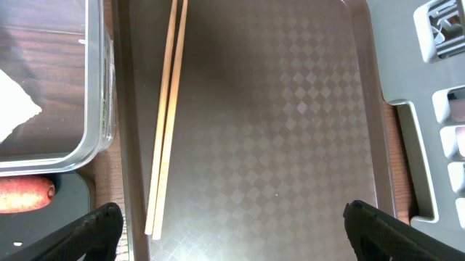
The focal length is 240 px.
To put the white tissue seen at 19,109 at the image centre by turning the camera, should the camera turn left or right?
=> left
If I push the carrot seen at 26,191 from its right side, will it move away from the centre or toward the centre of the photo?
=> away from the centre
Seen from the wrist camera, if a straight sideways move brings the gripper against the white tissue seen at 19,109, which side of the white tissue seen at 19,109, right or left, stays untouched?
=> left
